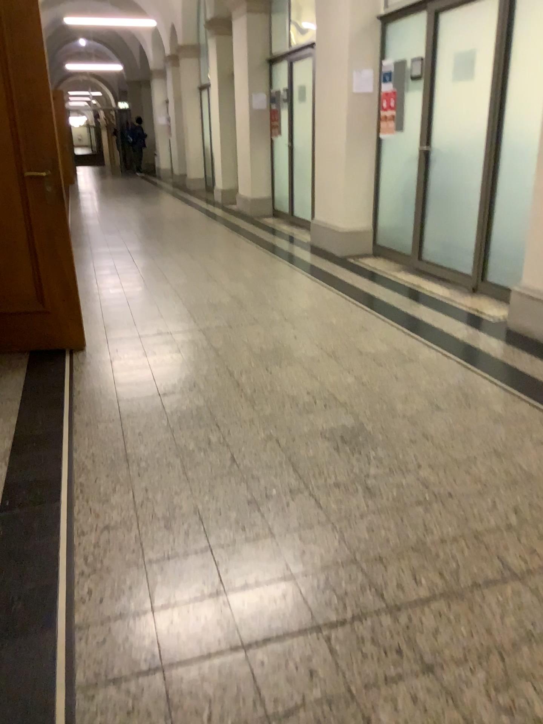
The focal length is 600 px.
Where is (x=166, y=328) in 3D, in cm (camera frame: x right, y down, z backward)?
(-69, -17, -400)

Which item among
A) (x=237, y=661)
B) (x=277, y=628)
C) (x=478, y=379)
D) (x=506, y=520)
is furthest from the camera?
(x=478, y=379)

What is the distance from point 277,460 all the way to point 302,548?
1.78ft

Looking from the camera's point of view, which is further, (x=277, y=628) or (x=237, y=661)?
(x=277, y=628)

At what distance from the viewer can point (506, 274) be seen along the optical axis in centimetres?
453

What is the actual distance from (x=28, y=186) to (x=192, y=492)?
6.81 feet

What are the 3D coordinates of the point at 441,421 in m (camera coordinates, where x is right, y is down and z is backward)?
(0.76, 0.30, -2.67)

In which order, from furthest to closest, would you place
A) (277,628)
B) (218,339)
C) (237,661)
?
(218,339) → (277,628) → (237,661)

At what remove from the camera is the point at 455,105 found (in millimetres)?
4875

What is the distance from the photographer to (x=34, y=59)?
3.10 metres

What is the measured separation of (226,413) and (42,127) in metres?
1.82

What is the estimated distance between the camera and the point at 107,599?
5.44 feet

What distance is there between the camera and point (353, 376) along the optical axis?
3193 mm

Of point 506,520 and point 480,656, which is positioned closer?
point 480,656

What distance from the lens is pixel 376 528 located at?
1945 mm

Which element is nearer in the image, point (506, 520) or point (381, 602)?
point (381, 602)

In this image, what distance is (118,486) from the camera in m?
2.20

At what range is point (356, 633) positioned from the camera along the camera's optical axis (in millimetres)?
1532

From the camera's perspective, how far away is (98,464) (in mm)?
2357

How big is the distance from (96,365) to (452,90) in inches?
143

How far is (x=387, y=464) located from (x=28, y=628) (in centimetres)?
136

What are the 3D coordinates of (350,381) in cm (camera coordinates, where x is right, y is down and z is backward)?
(42, 14, -312)

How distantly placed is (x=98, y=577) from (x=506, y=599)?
3.77 ft
